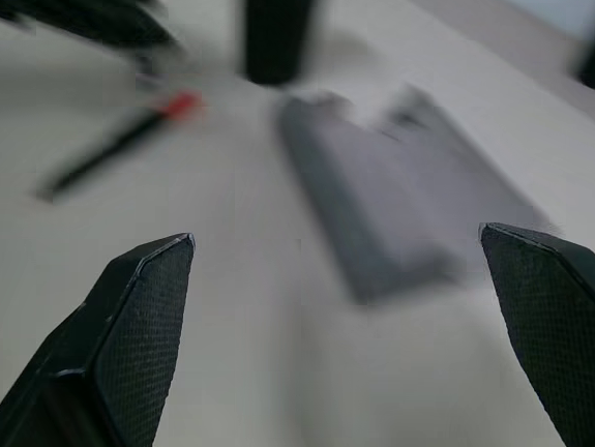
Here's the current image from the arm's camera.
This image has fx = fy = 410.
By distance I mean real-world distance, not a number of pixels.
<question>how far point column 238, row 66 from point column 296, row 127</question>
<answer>5.2 inches</answer>
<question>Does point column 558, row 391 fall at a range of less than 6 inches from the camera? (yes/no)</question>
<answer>Yes</answer>
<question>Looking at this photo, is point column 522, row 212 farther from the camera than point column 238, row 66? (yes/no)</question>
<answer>No</answer>
